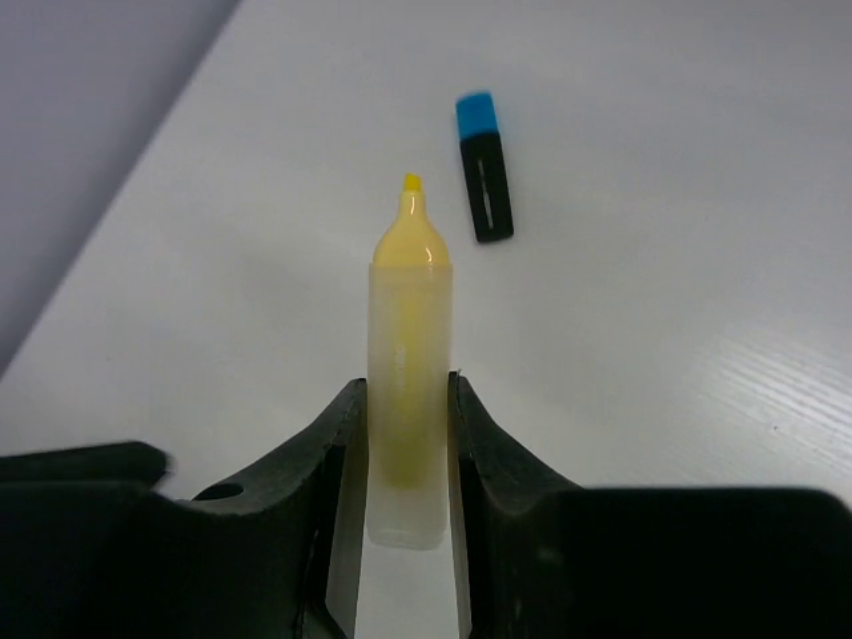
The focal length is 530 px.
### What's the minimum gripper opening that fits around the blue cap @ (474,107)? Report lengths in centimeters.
2.4

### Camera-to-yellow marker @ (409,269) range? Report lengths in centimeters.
13.8

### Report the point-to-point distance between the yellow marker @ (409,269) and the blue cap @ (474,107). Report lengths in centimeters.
24.0

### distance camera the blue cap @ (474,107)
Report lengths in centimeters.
34.0

